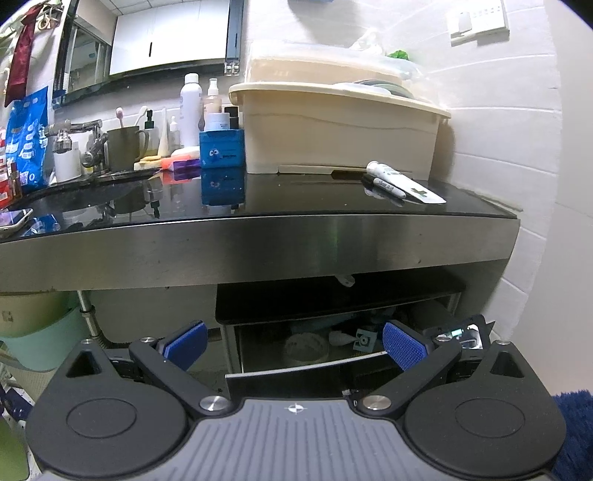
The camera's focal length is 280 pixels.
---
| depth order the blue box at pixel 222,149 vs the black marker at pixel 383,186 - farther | The blue box. |
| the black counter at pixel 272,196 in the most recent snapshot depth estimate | 31.4 cm. |
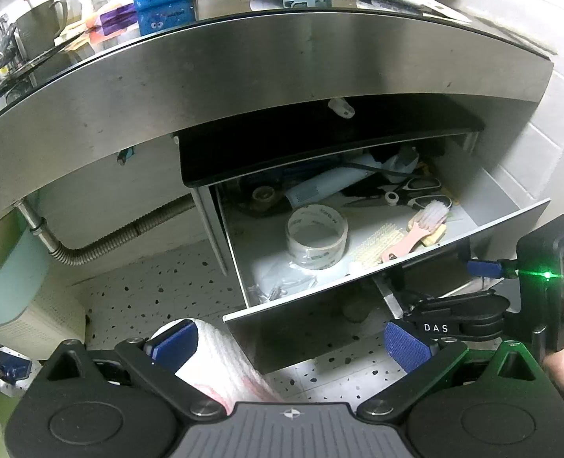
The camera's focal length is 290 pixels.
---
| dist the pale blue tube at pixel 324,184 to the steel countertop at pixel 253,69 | 26.8 cm. |
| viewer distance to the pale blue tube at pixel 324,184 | 42.3 cm. |
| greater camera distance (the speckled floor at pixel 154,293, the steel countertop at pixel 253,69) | The speckled floor. |
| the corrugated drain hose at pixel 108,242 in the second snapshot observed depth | 56.8 cm. |
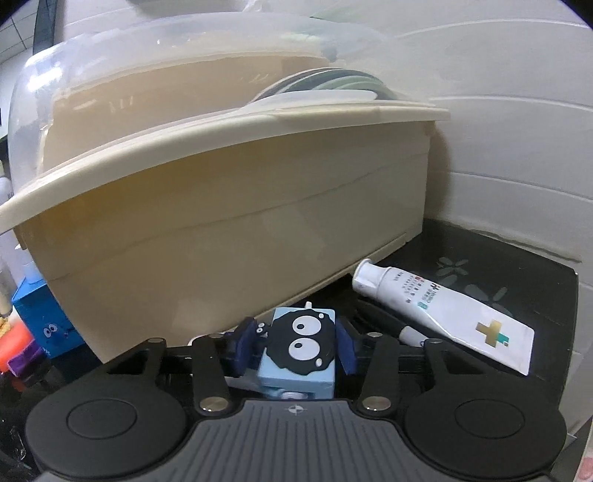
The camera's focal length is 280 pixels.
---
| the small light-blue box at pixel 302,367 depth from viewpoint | 11.5 cm. |
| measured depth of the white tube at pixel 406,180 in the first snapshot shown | 39.1 cm. |
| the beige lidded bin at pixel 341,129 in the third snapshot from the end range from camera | 43.4 cm. |
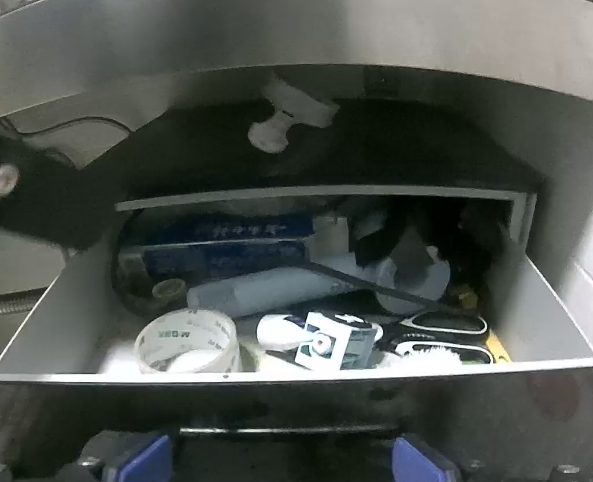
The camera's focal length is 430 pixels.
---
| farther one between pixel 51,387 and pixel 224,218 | Pixel 224,218. |
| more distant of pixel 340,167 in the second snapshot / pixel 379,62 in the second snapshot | Pixel 340,167 in the second snapshot. |
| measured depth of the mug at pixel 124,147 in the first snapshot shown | 55.3 cm. |
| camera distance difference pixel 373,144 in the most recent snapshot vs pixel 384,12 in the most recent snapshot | 23.3 cm. |
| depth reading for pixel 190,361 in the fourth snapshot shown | 36.0 cm. |
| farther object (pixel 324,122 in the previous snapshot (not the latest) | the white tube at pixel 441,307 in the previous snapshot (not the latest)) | The white tube at pixel 441,307 in the previous snapshot (not the latest). |
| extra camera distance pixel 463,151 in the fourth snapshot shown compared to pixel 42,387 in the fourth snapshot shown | 27.7 cm. |
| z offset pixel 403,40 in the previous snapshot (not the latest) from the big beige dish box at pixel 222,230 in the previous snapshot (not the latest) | 10.3 cm. |
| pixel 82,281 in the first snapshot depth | 23.7 cm. |
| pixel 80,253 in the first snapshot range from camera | 22.3 cm. |
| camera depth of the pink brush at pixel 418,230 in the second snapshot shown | 39.6 cm. |
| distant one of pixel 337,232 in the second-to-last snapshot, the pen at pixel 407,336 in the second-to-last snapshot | Pixel 337,232 in the second-to-last snapshot. |
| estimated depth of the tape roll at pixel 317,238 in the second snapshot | 38.3 cm. |
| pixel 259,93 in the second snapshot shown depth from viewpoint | 18.6 cm. |
